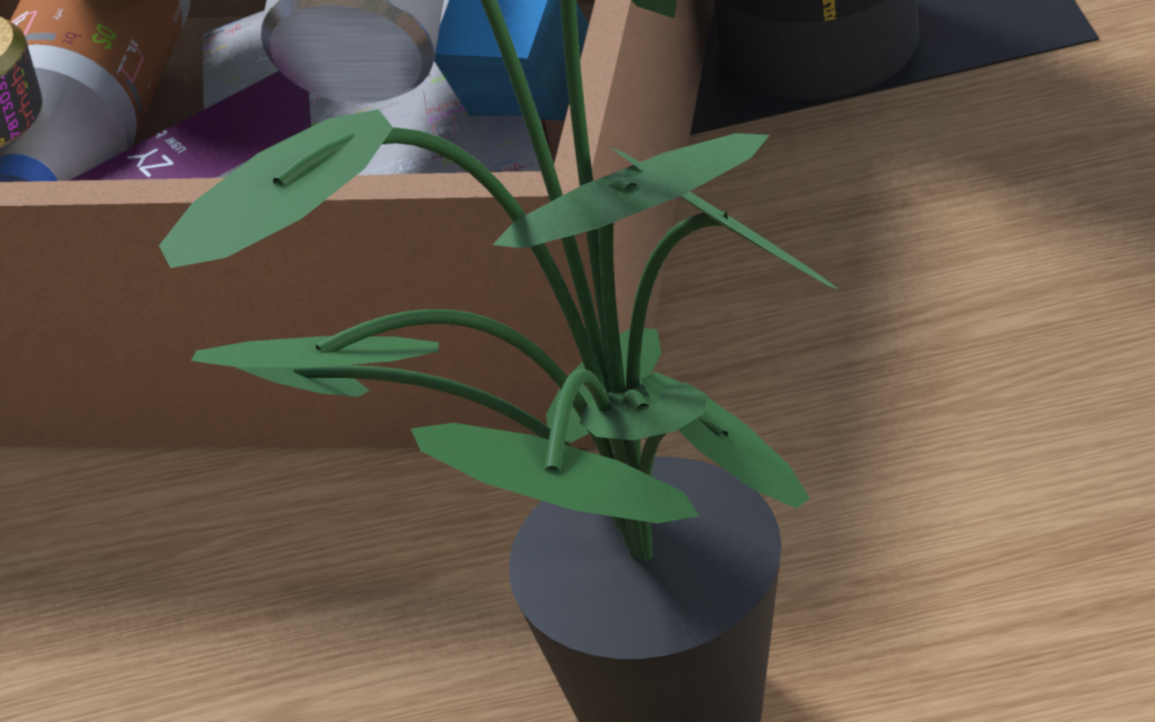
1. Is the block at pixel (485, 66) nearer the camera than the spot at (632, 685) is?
No
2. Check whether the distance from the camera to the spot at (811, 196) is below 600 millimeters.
No
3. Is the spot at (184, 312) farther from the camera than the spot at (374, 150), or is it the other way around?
The spot at (184, 312), it's more distant.
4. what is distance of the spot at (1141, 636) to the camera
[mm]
Looks like 789 millimeters.
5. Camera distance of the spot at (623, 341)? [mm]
Maybe 728 millimeters.
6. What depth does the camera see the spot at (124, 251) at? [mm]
Roughly 857 millimeters.
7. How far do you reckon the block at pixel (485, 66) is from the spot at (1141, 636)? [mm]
roughly 330 millimeters
